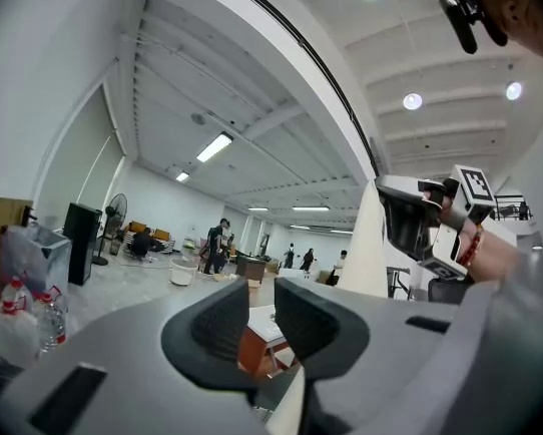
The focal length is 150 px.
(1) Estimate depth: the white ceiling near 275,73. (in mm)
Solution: Somewhere near 936 millimetres.
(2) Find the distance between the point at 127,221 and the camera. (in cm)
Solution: About 374.7 centimetres from the camera.
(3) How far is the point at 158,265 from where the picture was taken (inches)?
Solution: I'd estimate 129.4 inches.
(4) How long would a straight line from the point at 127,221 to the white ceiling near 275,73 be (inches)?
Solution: My estimate is 221.6 inches.
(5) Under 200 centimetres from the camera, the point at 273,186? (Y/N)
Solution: N
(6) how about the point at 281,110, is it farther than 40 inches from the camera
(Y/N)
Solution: Y
